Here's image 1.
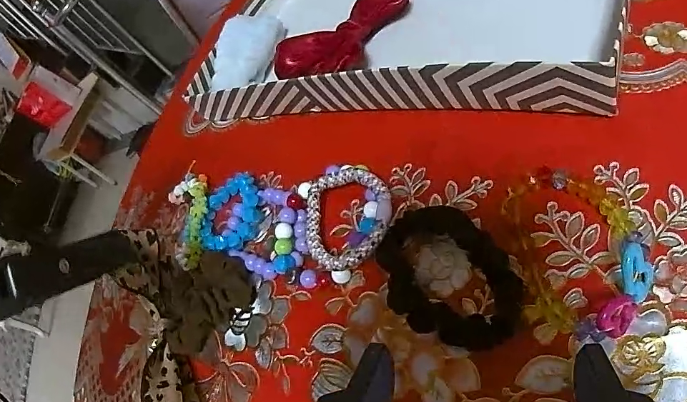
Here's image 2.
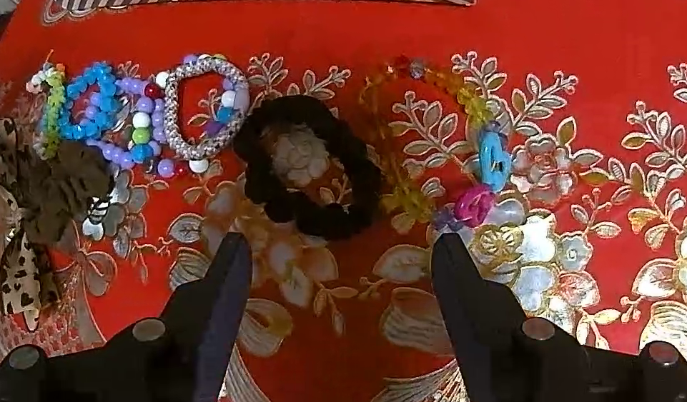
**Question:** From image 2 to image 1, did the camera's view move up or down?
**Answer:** Up

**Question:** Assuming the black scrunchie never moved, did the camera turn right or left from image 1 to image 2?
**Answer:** Right

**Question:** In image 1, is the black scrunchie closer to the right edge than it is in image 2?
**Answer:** Yes

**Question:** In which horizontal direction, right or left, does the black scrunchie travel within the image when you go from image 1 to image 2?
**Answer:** Left

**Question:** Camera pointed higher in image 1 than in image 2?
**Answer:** Yes

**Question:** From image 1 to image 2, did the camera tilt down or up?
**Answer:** Down

